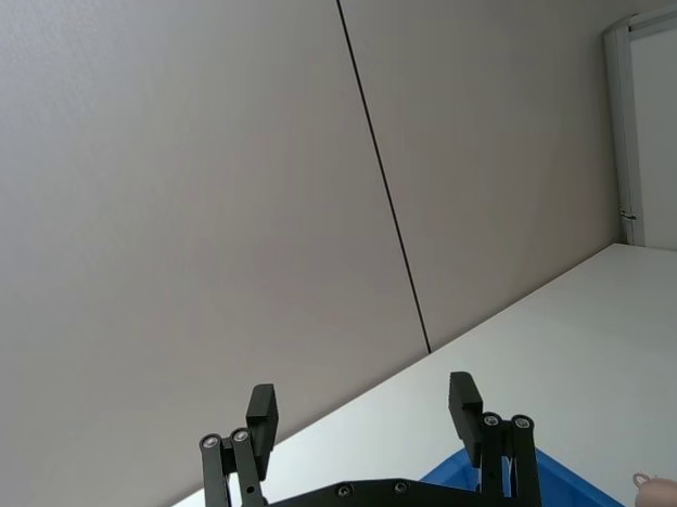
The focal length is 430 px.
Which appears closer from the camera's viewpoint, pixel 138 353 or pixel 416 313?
pixel 138 353

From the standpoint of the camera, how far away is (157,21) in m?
0.402

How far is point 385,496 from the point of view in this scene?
12.2 cm

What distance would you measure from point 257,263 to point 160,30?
0.825ft

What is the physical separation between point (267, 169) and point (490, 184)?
13.02 inches

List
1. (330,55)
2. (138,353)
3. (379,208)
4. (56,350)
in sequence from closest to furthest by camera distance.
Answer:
(56,350)
(138,353)
(330,55)
(379,208)

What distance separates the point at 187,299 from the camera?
45.5 cm

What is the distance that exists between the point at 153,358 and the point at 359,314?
247mm

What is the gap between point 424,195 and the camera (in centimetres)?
56.8

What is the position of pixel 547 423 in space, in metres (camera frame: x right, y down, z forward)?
(0.213, 0.173, 0.433)

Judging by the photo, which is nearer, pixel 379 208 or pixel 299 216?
pixel 299 216

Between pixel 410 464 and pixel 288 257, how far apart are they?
0.256 metres

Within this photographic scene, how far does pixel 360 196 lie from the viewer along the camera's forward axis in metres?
0.528

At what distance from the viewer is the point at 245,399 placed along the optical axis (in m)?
0.502

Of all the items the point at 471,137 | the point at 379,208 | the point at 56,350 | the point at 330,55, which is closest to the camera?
the point at 56,350

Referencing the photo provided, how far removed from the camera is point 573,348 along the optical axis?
0.527 m

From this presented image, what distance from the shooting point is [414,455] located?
0.444 metres

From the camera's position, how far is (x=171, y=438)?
1.543 feet

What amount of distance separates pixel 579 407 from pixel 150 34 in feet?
1.858

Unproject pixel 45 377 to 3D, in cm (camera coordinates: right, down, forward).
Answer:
(-28.0, 11.8, 40.7)

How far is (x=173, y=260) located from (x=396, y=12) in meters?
0.388

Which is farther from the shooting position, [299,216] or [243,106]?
[299,216]

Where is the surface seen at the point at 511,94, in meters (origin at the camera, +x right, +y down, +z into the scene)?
(0.247, -0.227, 0.602)
